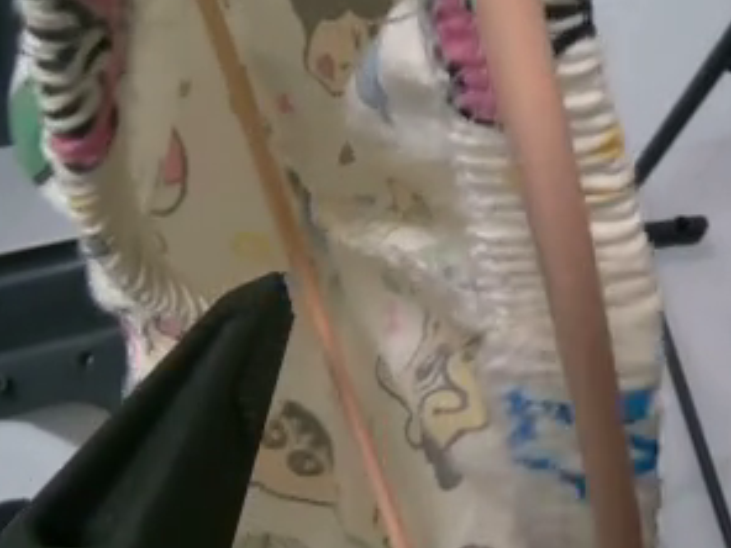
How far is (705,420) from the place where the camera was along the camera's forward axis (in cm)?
108.7

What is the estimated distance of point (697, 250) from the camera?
1.20m

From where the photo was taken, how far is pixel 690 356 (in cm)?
112.4

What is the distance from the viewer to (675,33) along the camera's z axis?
4.475ft

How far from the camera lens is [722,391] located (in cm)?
110.5

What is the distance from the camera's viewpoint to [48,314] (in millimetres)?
363

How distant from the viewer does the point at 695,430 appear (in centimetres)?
106.9

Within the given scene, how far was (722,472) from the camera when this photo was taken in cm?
105.5

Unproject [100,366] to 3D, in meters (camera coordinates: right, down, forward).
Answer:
(-0.109, 0.039, 0.359)

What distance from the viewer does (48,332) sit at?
364mm
